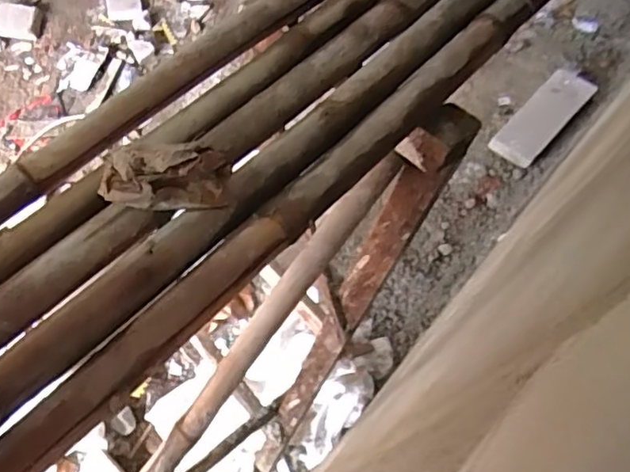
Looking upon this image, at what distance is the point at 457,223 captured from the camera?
275.7cm

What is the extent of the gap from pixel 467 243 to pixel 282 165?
2089 mm

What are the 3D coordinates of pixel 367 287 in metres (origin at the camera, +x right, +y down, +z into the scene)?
(0.088, 0.091, 1.172)

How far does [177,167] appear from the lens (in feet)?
1.920

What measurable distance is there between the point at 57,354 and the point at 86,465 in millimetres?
1688

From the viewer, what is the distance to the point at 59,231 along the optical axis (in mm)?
618

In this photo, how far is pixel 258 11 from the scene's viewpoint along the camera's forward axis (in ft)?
2.634

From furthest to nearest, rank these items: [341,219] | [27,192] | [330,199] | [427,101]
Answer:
[341,219], [427,101], [330,199], [27,192]

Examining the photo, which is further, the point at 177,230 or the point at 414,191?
the point at 414,191

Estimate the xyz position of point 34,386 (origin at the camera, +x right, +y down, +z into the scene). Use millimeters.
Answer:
(-264, 145, 540)

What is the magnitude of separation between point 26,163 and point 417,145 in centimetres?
51.2

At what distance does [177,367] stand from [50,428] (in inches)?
70.08

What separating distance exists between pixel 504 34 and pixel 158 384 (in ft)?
5.895

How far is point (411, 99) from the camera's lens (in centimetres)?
78.4

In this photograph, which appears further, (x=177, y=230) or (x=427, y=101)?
(x=427, y=101)

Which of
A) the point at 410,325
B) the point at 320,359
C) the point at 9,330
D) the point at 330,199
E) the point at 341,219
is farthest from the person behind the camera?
the point at 410,325

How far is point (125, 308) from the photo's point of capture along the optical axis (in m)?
0.583

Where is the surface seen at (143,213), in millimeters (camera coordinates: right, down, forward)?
(-185, -23, 629)

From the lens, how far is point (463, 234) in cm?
272.9

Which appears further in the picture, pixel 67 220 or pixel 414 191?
pixel 414 191

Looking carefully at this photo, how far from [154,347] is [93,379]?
66mm

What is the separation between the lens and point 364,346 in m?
2.368

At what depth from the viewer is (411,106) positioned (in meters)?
0.781
